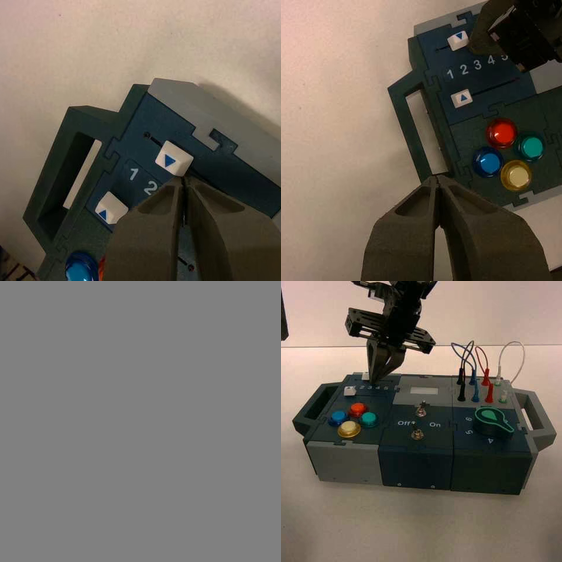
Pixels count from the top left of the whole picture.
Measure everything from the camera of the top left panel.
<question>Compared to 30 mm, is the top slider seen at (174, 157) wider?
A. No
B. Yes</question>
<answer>A</answer>
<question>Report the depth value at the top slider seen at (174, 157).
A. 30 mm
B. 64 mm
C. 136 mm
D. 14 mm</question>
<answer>C</answer>
